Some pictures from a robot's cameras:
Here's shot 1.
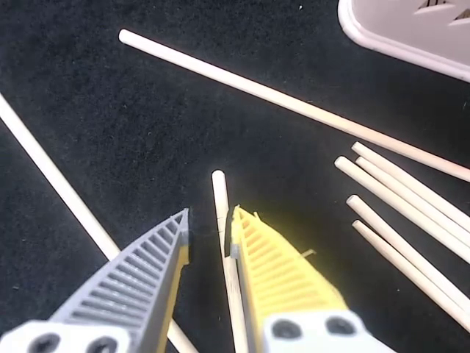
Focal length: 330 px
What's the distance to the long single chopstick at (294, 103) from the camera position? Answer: 15.9 cm
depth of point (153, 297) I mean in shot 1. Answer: 8.5 cm
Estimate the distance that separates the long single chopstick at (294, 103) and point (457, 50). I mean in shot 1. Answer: 7.6 cm
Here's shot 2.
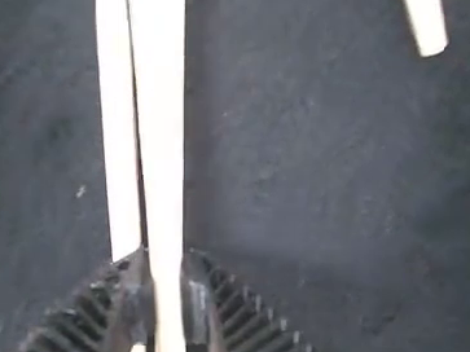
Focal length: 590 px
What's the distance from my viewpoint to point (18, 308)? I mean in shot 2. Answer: 12.5 cm
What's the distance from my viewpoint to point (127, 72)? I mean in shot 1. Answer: 15.6 cm
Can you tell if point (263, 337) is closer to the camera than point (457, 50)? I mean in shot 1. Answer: yep
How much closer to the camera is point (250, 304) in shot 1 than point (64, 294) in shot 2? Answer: 3.6 cm
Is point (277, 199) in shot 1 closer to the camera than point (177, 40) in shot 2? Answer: nope
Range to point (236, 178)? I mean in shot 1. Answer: 15.2 cm
